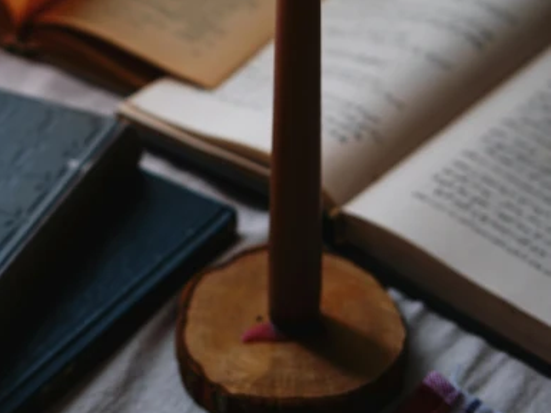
Depth estimate for the lit candle at (298, 59), please.
A) 76.6 centimetres
B) 163.1 centimetres
A)
What depth would a depth sensor at the camera report for the spot at pixel (17, 359)?
A) 17.5 centimetres
B) 38.2 centimetres
C) 83.1 centimetres
D) 181.1 centimetres
C)
Tell me how far into the scene the spot at pixel (72, 162) sits, measured from the camera.
A) 22.3 centimetres
B) 44.6 centimetres
C) 89.4 centimetres
C)
Camera distance of the wooden candle holder at (282, 365)?
A) 39.8 centimetres
B) 81.2 centimetres
C) 165.9 centimetres
B)
In three-dimensional space, how far apart are the wooden candle holder at (282, 365) and the lit candle at (298, 59)?
A) 14.0 centimetres
B) 7.6 centimetres
C) 4.2 centimetres
A)
